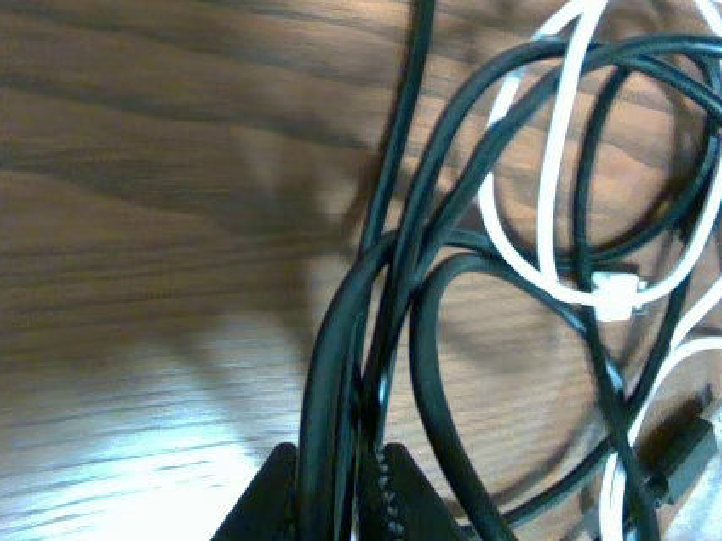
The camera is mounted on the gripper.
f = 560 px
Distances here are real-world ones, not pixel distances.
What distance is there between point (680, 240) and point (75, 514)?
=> About 18.9 centimeters, straight-line.
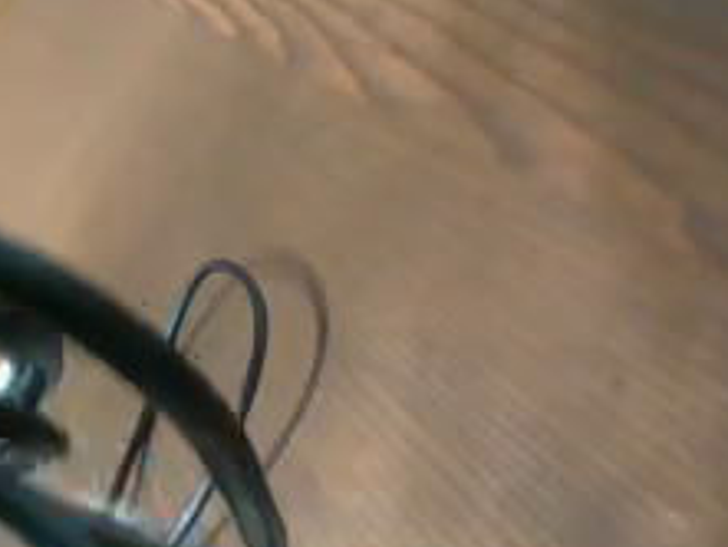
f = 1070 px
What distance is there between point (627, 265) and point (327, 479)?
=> About 10.6 centimeters, straight-line.
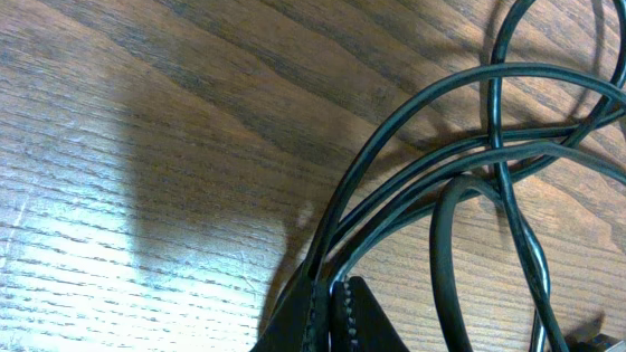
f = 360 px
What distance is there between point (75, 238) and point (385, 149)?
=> About 9.5 centimeters, straight-line.
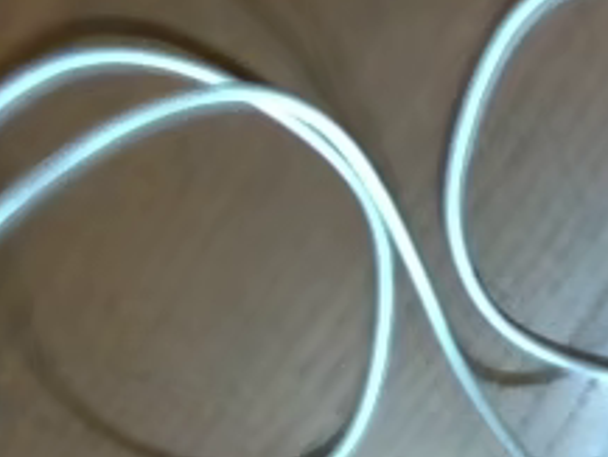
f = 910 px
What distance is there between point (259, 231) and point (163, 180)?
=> About 2.1 centimeters, straight-line.
